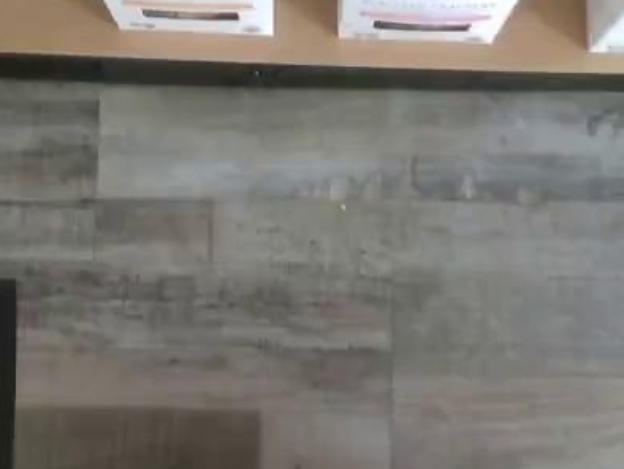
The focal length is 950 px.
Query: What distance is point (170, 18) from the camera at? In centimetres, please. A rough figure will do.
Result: 71
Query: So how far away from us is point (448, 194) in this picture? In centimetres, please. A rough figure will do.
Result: 80
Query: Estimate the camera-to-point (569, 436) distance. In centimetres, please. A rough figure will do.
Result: 77
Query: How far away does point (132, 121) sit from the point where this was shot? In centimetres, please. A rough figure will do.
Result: 81
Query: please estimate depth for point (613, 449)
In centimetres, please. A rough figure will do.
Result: 77
